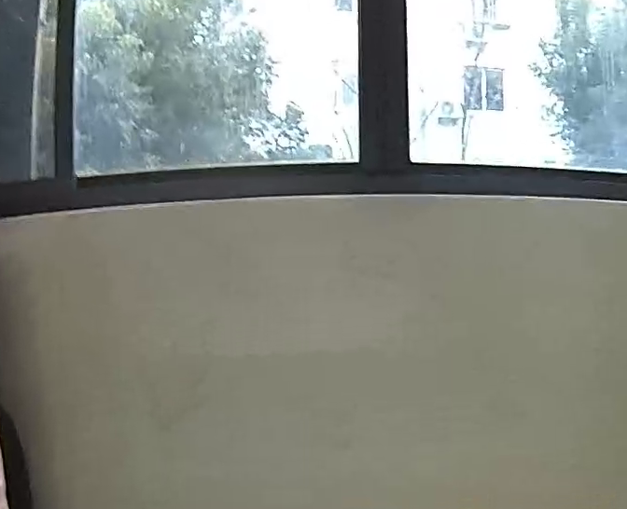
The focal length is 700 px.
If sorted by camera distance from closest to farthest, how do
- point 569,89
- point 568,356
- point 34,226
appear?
point 34,226 < point 568,356 < point 569,89

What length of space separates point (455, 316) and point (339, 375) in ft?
0.938

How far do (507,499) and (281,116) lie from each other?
1.046 metres

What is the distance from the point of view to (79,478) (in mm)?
1417

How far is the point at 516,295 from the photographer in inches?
59.90

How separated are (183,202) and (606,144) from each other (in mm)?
1061

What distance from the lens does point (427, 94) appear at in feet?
5.383

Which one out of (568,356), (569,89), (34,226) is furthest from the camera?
(569,89)

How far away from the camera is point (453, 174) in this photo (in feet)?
5.327

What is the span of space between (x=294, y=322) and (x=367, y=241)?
228mm

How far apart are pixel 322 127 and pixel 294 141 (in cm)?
7.2

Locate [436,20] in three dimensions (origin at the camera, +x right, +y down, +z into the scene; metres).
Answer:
(0.283, -0.581, 1.633)

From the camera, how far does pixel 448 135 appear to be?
1.649 metres

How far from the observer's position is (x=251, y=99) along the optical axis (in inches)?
63.03

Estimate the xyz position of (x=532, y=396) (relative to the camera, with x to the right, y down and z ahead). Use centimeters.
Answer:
(50.4, 32.0, 153.6)

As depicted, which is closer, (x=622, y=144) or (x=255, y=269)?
(x=255, y=269)

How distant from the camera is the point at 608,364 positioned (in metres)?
1.551

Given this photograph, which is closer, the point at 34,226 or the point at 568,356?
the point at 34,226

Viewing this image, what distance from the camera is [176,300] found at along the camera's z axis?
4.717 ft

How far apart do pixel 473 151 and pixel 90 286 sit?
0.931 meters

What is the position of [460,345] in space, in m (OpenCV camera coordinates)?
(0.323, 0.197, 1.510)

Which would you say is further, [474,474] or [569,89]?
[569,89]

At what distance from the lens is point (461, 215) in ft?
4.934
